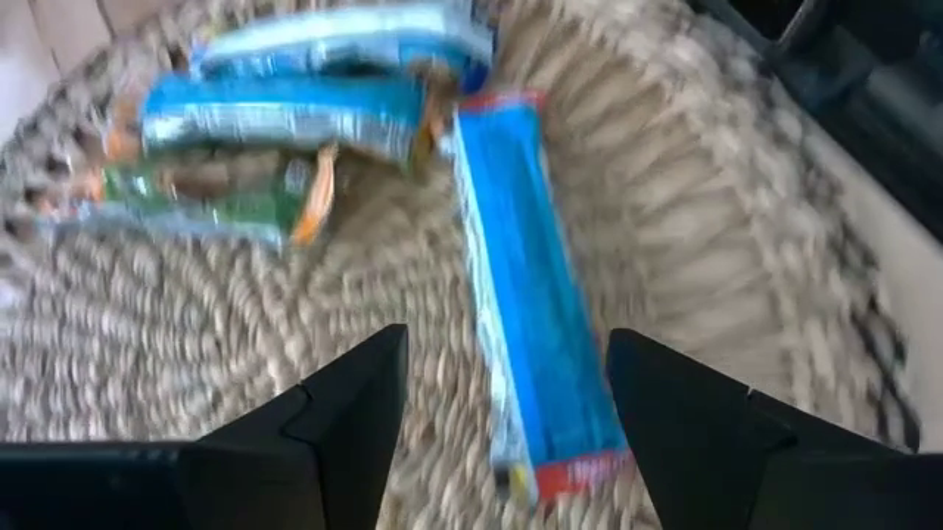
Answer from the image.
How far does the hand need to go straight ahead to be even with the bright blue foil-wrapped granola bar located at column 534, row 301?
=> Estimated 3 centimeters.
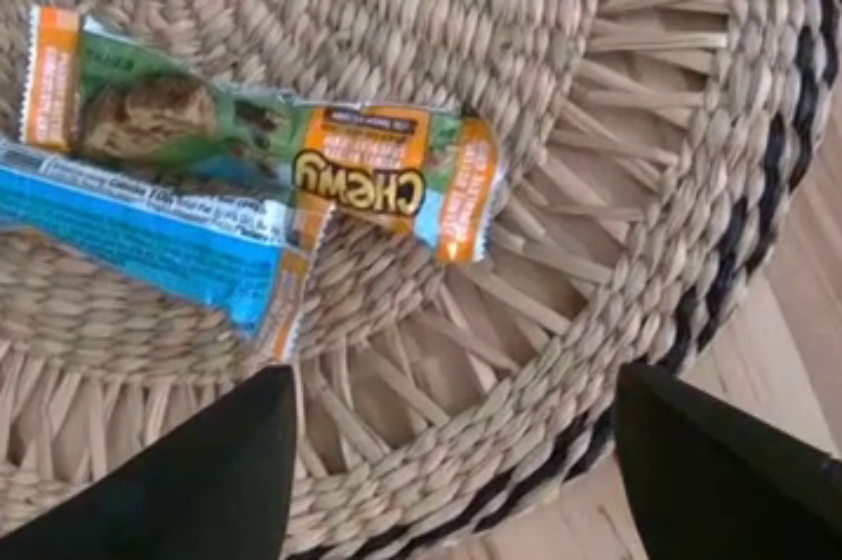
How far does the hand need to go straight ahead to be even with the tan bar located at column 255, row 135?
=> Estimated 10 centimeters.
